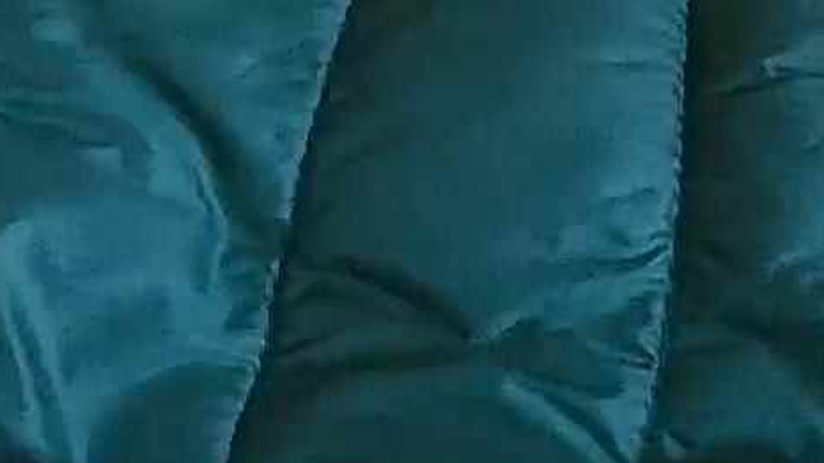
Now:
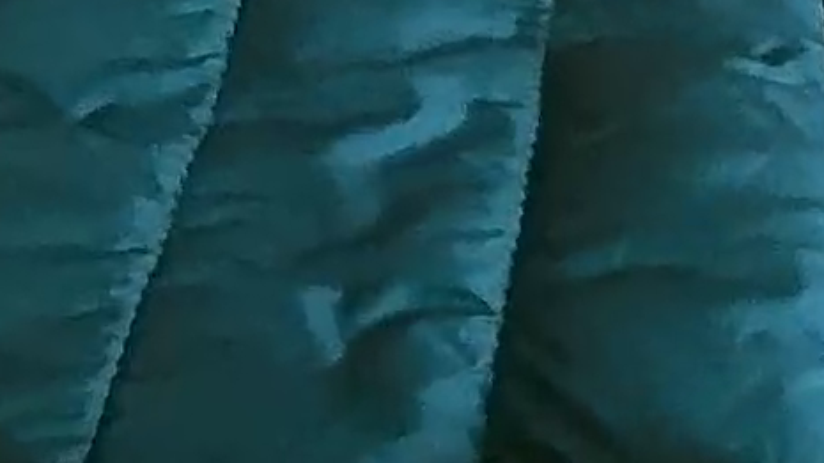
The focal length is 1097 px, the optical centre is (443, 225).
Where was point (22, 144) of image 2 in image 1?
[413, 352]
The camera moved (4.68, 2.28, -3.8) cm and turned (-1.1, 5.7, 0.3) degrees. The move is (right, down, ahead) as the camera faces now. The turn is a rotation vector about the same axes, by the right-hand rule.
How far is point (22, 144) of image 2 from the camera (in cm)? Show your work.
In image 1: (413, 352)
Lens distortion: too large to triangulate
Depth by eye ≈ 15.0 cm
